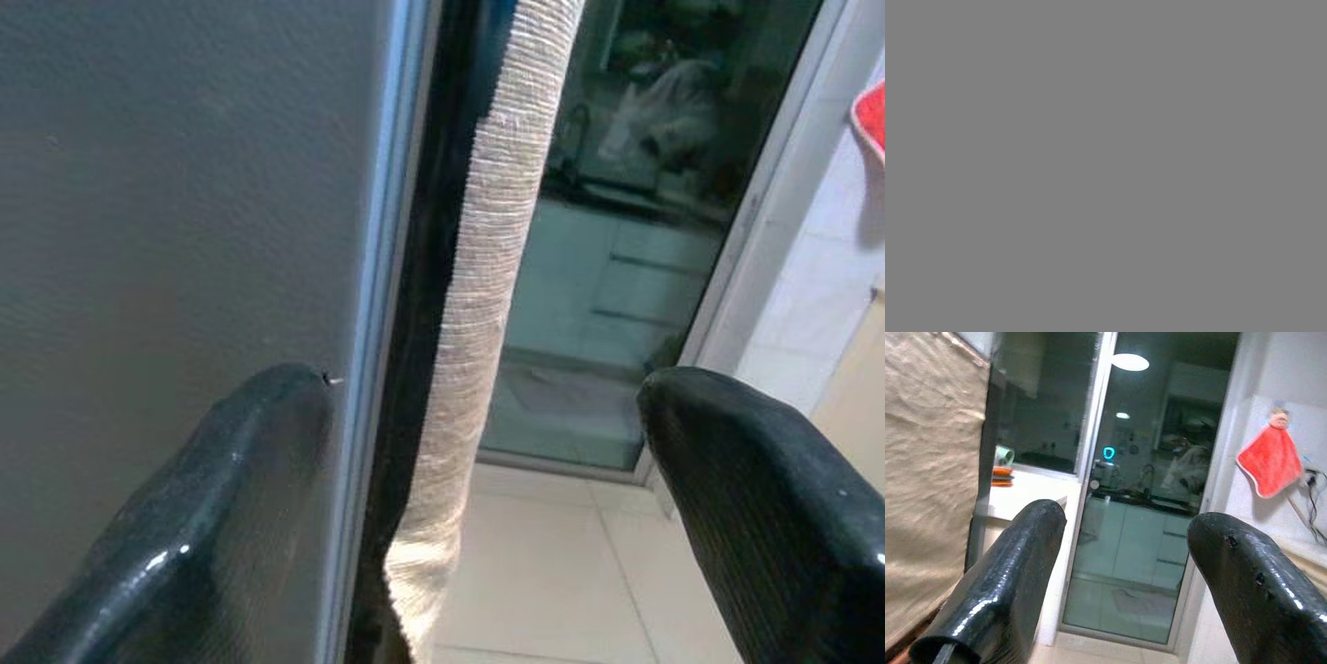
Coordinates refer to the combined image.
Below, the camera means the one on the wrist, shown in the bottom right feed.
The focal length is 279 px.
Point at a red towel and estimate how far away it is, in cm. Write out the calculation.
Position in the image: (1268, 459)
Opposite edges: (1255, 437), (1288, 485)
Size in pixels = sqrt((1288 - 1255)**2 + (485 - 437)**2) = 58 px
Physical size ~ 20.8 cm
Depth = focal length * physical size / size in pixels = 279 * 20.8 / 58 = 100.1 cm
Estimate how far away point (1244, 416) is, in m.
1.07
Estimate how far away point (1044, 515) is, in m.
0.08
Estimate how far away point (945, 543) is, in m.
0.45
